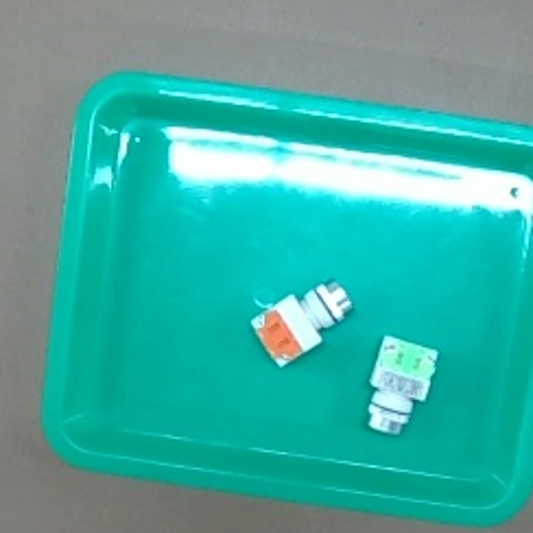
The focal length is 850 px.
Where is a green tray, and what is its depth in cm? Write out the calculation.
Position in the image: (90, 354)
Endpoints: (280, 498), (337, 102)
Size in pixels = √((337 − 280)² + (498 − 102)²) = 400 px
True size ≈ 26.1 cm
Depth = focal length × true size ÷ size in pixels = 850 × 26.1 ÷ 400 = 55.5 cm
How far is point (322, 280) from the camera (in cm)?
58.0
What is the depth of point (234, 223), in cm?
57.8
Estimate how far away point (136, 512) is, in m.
0.599
